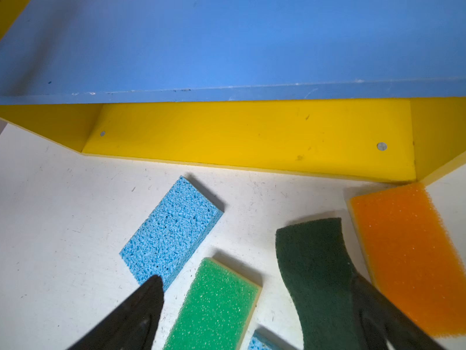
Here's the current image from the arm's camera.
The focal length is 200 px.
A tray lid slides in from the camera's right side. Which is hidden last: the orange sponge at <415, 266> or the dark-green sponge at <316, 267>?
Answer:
the dark-green sponge
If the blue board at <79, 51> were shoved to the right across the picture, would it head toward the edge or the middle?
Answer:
the middle
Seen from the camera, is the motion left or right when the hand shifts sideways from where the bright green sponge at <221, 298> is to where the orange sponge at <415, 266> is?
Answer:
right
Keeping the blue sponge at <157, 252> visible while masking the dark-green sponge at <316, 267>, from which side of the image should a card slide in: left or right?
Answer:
right
